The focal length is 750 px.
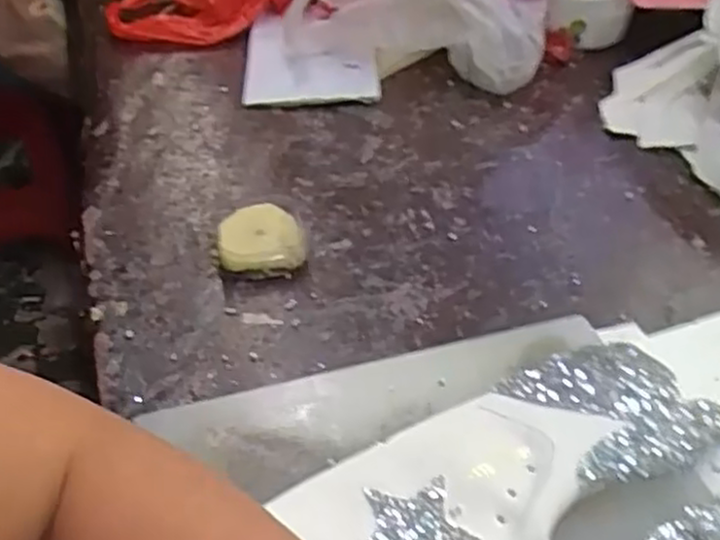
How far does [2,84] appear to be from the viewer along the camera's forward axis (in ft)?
4.04

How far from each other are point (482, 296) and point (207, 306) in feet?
0.63

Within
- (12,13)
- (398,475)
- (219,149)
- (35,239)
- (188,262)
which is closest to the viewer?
(398,475)

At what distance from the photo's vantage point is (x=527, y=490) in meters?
0.36

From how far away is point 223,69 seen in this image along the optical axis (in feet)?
2.49

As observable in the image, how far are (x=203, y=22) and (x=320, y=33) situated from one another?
147 millimetres

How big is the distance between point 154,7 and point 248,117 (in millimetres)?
249

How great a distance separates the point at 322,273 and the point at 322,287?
0.045ft

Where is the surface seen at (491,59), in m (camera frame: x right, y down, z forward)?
(0.115, -0.187, 0.704)

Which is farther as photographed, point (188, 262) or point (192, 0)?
point (192, 0)

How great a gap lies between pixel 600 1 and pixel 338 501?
604 mm

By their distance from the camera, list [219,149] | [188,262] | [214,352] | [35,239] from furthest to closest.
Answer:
[35,239], [219,149], [188,262], [214,352]

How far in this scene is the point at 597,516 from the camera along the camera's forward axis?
1.164ft

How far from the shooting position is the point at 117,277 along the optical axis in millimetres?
538

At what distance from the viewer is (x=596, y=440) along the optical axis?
0.37 m

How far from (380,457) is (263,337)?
6.11 inches

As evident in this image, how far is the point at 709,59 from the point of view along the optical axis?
0.67 metres

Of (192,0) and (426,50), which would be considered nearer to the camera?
(426,50)

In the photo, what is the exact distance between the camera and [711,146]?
0.65m

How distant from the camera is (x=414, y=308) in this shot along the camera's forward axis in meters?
0.53

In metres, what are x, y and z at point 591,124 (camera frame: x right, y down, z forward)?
(0.202, -0.128, 0.703)

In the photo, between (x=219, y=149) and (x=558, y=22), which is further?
(x=558, y=22)

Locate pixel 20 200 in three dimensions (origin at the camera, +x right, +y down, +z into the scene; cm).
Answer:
(-72.4, -14.8, 154.5)
